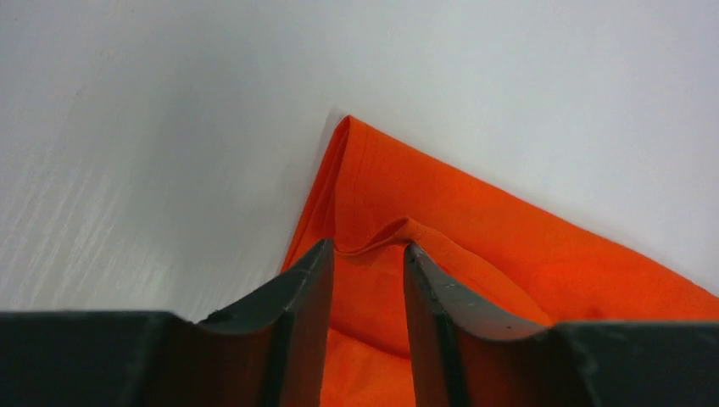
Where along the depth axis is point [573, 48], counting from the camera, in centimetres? 28.1 cm
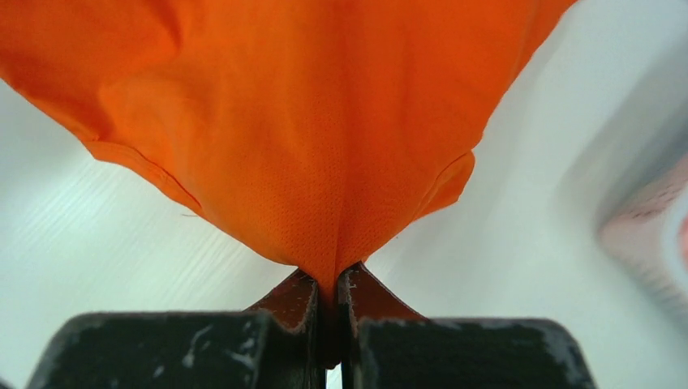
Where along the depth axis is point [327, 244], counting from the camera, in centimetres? 11.3 cm
